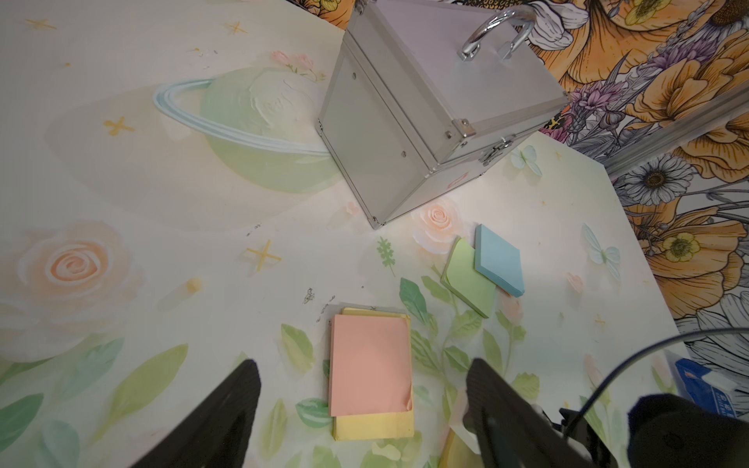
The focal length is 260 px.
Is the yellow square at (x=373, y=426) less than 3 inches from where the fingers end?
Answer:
no
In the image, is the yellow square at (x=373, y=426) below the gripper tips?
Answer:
yes
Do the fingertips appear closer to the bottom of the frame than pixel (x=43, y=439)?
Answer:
no
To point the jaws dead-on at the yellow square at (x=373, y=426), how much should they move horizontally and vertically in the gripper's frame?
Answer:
right: 0.2 inches, down: 6.5 inches
